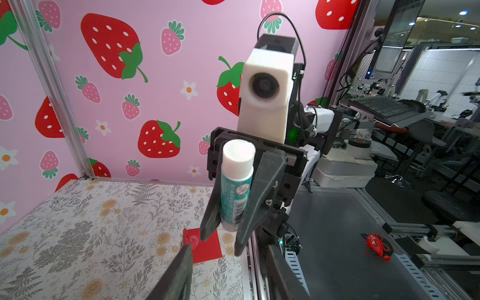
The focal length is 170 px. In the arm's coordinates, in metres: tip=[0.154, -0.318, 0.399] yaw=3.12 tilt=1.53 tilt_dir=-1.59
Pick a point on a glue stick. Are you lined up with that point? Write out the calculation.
Glue stick: at (236, 187)
Spot straight below the gripper: below the picture
Offset right in the picture ≈ 0.001 m
Offset up in the picture ≈ 0.026 m
Picture right, in the arm's axes = (cos(yaw), sin(yaw)) = (cos(3.12), sin(3.12)) = (-1.000, 0.022)
Picture up, in the arm's axes = (-sin(yaw), cos(yaw)) = (-0.022, -1.000)
Move = offset right × picture right + offset up × picture up = 0.001 × (-1.000, 0.022) + 0.026 × (-0.022, -1.000) = (-0.002, -0.026) m
Goal = tip + move = (0.154, -0.318) + (-0.002, -0.026) = (0.152, -0.344) m
Length of the move = √((-0.002)² + (-0.026)²) = 0.026 m
Lined up (within 0.02 m)? 0.026 ≥ 0.02, so no
